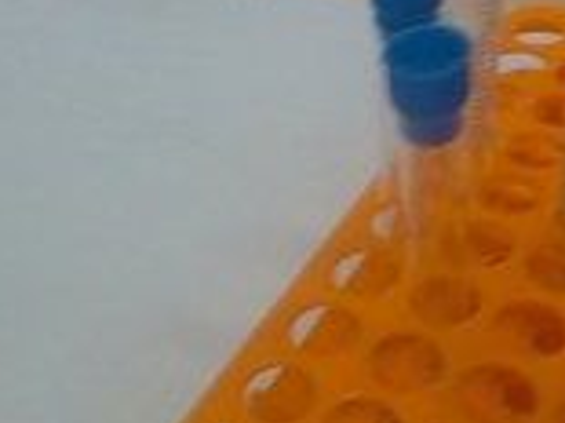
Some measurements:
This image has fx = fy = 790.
Input: I'd like the distance from the camera to the point at (267, 238). [centimetres]
Output: 30.2cm.
Input: Looking at this photo, what's the depth of the point at (380, 293) in centimetres?
Output: 21.3cm.
Input: Give the 3D distance separating the point at (238, 49) and the point at (100, 191). [centimetres]
Output: 12.1cm.
Input: how far behind the point at (428, 421), depth-wise, is the point at (402, 286) in centimetres?
Output: 3.2cm.
